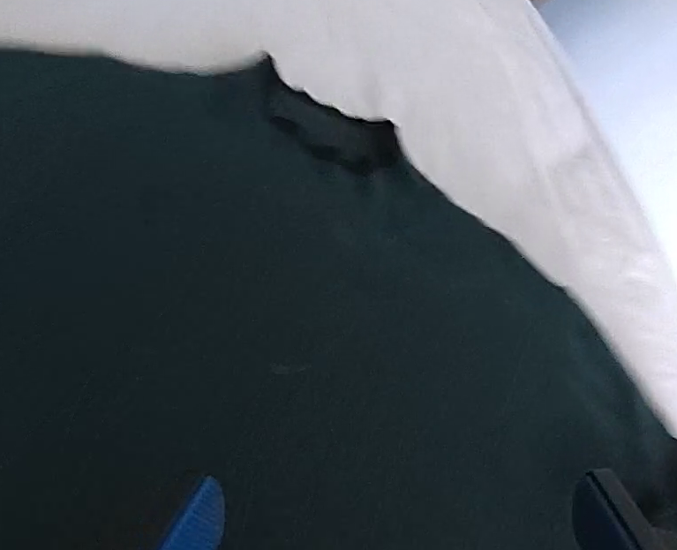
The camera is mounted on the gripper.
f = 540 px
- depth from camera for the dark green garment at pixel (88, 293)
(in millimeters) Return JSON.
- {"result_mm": 181}
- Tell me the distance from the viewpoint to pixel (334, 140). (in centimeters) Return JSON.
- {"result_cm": 30.9}
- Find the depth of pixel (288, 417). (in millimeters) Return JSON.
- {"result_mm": 204}
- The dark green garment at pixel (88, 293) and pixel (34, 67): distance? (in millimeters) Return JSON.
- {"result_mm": 121}
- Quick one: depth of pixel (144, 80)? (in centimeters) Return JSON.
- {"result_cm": 24.9}
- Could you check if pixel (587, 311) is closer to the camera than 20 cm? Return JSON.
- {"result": false}
